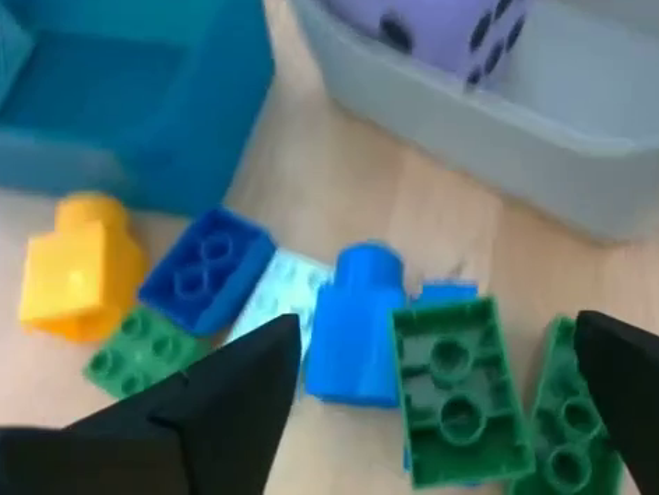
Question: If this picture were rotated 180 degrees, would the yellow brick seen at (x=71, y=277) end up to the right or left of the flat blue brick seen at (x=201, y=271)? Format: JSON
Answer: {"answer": "right"}

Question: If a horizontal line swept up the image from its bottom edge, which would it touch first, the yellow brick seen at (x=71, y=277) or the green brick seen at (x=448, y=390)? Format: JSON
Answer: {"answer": "the green brick"}

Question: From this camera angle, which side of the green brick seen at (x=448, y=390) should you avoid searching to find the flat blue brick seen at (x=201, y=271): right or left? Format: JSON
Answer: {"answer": "right"}

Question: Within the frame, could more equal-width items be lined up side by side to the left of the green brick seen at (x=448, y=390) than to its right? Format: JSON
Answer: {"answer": "yes"}

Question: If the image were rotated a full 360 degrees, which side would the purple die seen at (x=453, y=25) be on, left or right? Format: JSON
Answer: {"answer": "right"}

